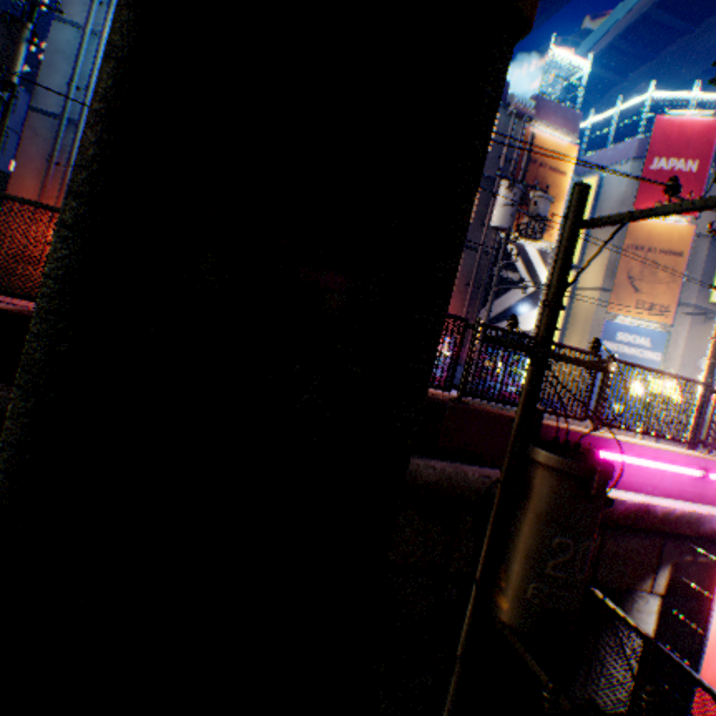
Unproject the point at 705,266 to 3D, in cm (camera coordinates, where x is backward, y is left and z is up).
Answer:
(-2079, -1461, 387)

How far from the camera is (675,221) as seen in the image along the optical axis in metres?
21.2

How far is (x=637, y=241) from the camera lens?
21.9 metres

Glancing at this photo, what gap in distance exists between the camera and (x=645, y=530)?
26.6 ft

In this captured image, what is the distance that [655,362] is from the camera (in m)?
21.3

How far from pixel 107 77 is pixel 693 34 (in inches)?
1551

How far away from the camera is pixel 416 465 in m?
6.92

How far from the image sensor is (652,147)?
2170 centimetres

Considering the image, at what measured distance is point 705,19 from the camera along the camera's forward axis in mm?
29157

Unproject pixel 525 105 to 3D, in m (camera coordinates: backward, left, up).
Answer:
(-20.44, -6.92, 10.36)

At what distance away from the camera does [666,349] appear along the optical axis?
2132 cm

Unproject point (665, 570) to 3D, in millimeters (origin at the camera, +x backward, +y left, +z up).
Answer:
(-8309, -4931, -3350)

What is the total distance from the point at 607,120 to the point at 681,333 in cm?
2903

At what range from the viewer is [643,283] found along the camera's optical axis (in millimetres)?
21694
